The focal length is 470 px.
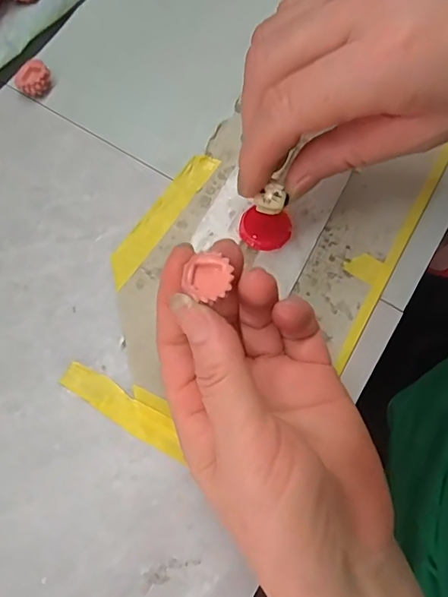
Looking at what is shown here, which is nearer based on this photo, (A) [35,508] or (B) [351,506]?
(B) [351,506]

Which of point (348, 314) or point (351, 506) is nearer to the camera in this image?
point (351, 506)

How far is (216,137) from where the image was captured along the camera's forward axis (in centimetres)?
27.0

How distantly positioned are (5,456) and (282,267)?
0.162m

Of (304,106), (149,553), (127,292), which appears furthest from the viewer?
(127,292)

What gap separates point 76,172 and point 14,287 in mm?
73

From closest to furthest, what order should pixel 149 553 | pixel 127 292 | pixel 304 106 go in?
pixel 304 106, pixel 149 553, pixel 127 292

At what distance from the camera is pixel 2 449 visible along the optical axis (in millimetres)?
221

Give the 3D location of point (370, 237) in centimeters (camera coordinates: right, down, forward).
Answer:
(8.0, -3.3, 25.7)

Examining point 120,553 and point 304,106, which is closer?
point 304,106

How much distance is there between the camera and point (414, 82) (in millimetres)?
158

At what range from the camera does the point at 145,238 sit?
0.252 metres

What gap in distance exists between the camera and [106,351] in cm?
23.6

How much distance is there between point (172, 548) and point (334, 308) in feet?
0.448

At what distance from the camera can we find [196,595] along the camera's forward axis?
0.671 feet

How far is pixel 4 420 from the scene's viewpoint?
0.225 metres

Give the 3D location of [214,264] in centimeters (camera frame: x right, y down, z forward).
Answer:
(-0.4, -1.3, 17.9)

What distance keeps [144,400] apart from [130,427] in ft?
0.046

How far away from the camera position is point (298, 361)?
0.207m

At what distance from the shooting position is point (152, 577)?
20.6cm

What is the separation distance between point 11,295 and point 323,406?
0.538ft

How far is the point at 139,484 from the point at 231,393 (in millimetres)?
84

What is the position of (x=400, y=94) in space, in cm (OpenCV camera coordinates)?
(6.0, -6.9, 16.1)
